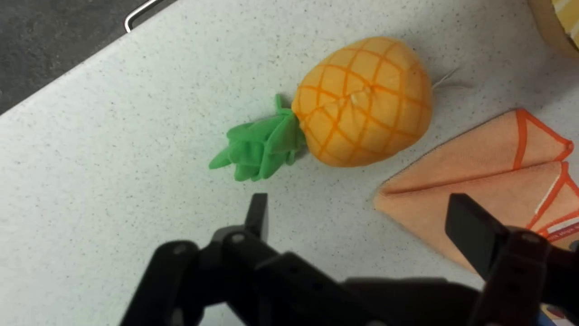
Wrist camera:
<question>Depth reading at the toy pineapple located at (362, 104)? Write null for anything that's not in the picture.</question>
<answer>21 cm.</answer>
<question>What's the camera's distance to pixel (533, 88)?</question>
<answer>28 cm.</answer>
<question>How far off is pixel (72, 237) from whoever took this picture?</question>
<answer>31 cm.</answer>
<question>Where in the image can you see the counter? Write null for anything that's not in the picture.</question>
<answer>(135, 136)</answer>
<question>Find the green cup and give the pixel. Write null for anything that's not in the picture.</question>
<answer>null</answer>
